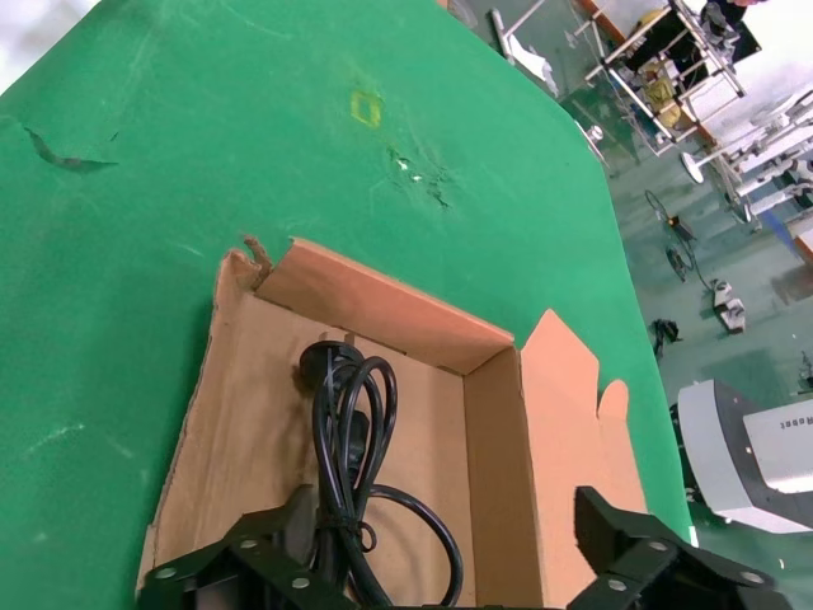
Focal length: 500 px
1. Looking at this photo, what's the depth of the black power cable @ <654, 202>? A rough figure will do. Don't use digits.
Three thousand seven hundred sixteen millimetres.
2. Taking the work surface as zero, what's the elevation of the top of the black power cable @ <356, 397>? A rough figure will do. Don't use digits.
Sixty-one millimetres.
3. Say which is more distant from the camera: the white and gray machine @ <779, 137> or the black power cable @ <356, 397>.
The white and gray machine.
